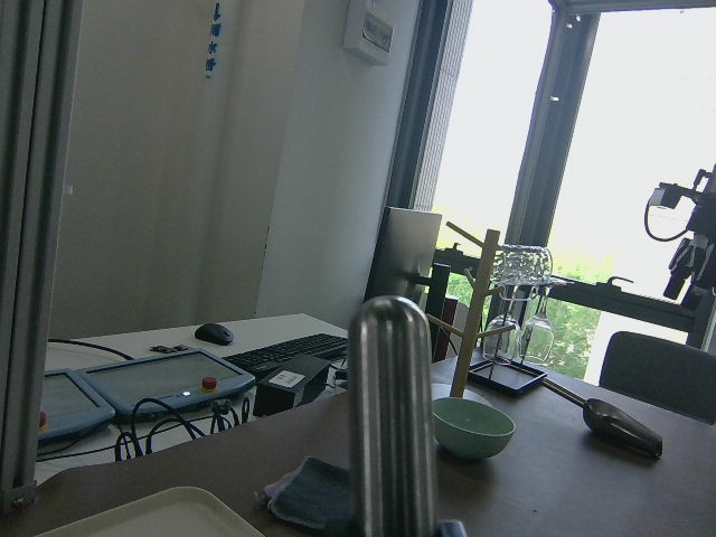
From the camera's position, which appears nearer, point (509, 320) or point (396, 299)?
point (396, 299)

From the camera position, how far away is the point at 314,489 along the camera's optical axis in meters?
0.62

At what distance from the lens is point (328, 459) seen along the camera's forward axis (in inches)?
27.79

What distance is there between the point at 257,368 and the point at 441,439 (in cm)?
56.2

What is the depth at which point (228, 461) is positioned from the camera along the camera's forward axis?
65.6 centimetres

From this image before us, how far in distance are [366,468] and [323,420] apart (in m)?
0.72

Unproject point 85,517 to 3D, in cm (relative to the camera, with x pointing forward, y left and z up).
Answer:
(50.8, 26.8, -24.1)

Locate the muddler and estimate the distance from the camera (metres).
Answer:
(393, 414), 0.130 metres

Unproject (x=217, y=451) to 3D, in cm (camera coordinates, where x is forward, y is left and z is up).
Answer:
(67.6, 18.3, -23.4)

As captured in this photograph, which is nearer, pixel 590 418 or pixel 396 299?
pixel 396 299

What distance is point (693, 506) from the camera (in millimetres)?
755

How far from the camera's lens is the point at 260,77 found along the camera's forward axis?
2487 millimetres

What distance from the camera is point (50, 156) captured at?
1.504 ft

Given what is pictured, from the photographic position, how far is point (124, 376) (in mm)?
1035

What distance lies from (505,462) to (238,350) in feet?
2.63

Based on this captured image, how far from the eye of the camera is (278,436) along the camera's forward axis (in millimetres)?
745

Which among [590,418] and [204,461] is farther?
[590,418]

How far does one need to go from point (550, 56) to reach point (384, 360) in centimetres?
149.5
